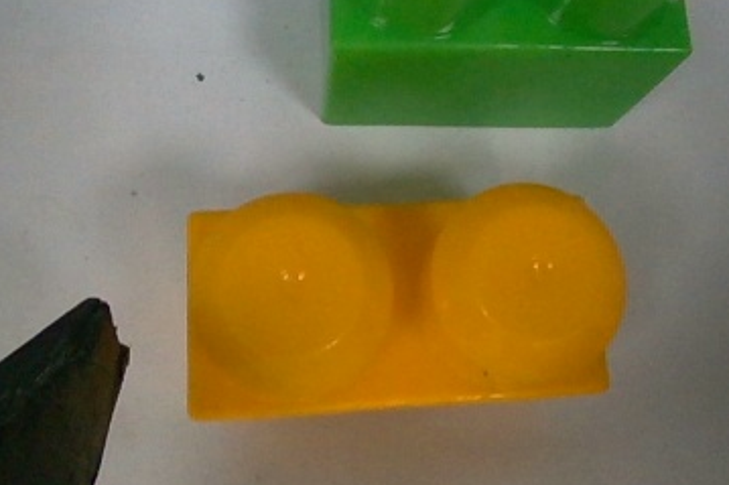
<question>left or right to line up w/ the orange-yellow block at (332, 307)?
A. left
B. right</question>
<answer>A</answer>
